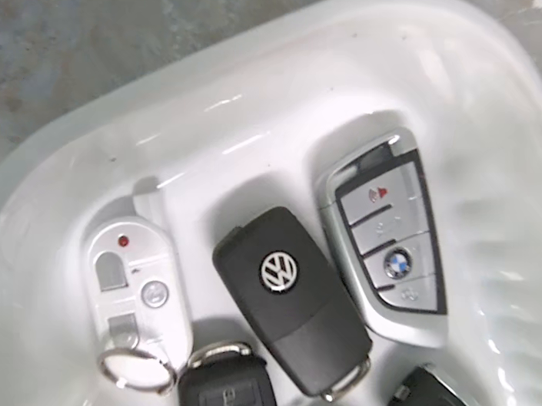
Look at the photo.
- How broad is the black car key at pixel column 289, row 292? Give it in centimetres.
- About 3.3 centimetres, judging by the image.
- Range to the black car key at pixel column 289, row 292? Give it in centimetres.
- Roughly 17.4 centimetres from the viewpoint.
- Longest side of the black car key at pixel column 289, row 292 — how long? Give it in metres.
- I'd put the black car key at pixel column 289, row 292 at 0.066 metres.
